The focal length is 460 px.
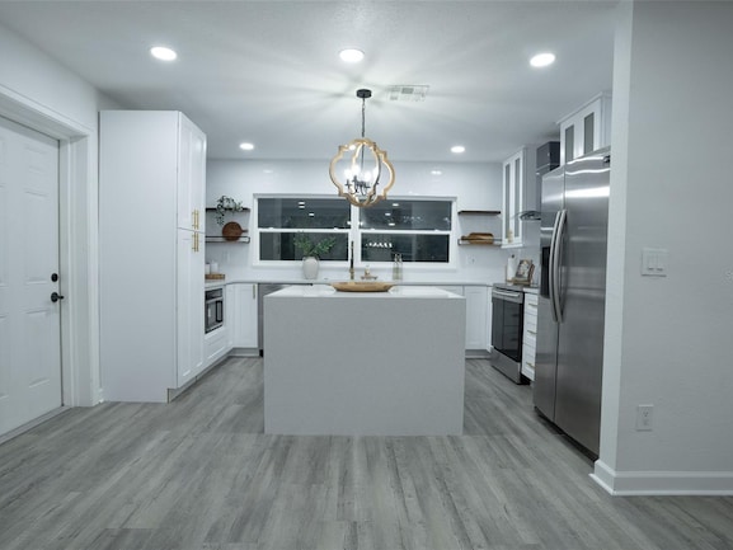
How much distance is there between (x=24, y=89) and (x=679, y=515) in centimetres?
435

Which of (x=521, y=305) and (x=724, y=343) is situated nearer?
(x=724, y=343)

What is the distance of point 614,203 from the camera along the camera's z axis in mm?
2478

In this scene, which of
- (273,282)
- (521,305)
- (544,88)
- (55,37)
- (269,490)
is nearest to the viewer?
(269,490)

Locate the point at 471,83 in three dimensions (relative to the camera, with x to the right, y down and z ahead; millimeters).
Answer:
(786, -1430, 3455)

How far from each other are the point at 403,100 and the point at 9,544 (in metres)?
3.66

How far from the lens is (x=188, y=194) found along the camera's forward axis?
402 cm

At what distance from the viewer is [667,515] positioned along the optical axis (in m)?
2.20

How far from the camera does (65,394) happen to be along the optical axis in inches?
142

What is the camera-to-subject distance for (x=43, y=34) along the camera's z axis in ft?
9.19

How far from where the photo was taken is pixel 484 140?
5037 millimetres

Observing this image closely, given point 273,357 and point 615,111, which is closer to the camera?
point 615,111

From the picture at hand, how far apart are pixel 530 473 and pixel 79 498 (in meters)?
2.35

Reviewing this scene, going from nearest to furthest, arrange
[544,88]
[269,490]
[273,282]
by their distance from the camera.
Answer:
[269,490], [544,88], [273,282]

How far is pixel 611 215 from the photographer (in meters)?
2.51

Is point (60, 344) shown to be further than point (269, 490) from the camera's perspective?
Yes

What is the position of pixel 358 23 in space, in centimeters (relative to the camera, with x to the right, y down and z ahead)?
(-4, -143, 262)

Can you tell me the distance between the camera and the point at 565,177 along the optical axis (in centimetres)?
313

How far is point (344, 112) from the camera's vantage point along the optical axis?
414 centimetres

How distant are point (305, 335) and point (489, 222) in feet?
12.9

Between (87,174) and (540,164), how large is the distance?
171 inches

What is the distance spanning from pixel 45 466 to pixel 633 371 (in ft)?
10.6

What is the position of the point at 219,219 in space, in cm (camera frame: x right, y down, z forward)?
(-193, -73, 606)
